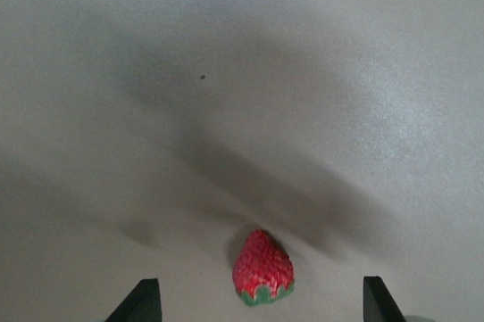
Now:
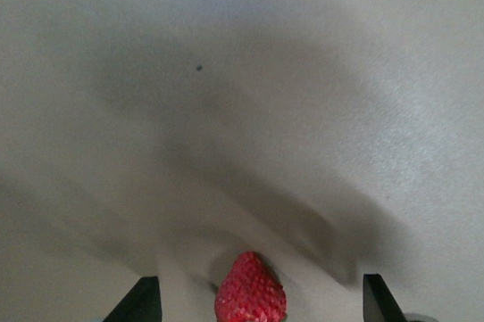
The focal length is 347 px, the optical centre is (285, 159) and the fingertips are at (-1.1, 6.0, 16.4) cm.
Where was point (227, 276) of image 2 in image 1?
[241, 251]
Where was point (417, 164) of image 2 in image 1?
[395, 143]
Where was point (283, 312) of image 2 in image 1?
[291, 277]
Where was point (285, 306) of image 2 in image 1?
[292, 272]
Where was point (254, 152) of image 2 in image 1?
[254, 143]
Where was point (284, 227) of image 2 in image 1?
[286, 208]
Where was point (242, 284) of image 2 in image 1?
[253, 255]
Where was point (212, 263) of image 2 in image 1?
[227, 241]
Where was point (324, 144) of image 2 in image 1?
[314, 132]
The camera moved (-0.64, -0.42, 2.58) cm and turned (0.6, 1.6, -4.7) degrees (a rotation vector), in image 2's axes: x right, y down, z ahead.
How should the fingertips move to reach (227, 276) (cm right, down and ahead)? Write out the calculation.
Same point in image 1: (241, 251)
Lens distortion: small
With the camera's turn undone = (241, 251) rotated by (-0.6, -1.6, 4.7) degrees = (223, 251)
Disparity in y = 251 - 276 = -25 px
Pixels from centre = 251 - 159 = 92 px
Depth = (focal length * move down - pixels from centre * move ahead) / disparity = (347 * (-0.42) - 92 * 2.58) / (-25) = (-145.74 - 237.36) / (-25) = -383.1 / (-25) = 15.3 cm
Right of the camera = (x - centre x) * depth / focal length = (227 - 285) * 15.3 / 347 = -2.6 cm
Down from the camera = (y - centre y) * depth / focal length = (276 - 159) * 15.3 / 347 = 5.2 cm
From the fingertips = (right, down, depth) - fingertips = (-2.6, 5.2, 15.3) - (-1.1, 6.0, 16.4) = (-1.5, -0.8, -1.1) cm
Would the fingertips close on that exact spot? yes
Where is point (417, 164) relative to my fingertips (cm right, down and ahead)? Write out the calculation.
Same point in image 1: (395, 143)
Lens distortion: small
With the camera's turn undone = (395, 143) rotated by (-0.6, -1.6, 4.7) degrees = (385, 155)
Disparity in x = 385 - 417 = -32 px
Pixels from centre = 385 - 285 = 100 px
Depth = (focal length * move right - pixels from centre * move ahead) / disparity = (347 * (-0.64) - 100 * 2.58) / (-32) = (-222.08 - 258) / (-32) = -480.08 / (-32) = 15.0 cm
Right of the camera = (x - centre x) * depth / focal length = (417 - 285) * 15.0 / 347 = 5.7 cm
Down from the camera = (y - centre y) * depth / focal length = (164 - 159) * 15.0 / 347 = 0.2 cm
From the fingertips = (right, down, depth) - fingertips = (5.7, 0.2, 15.0) - (-1.1, 6.0, 16.4) = (6.8, -5.8, -1.4) cm
Would the fingertips close on that exact spot? no
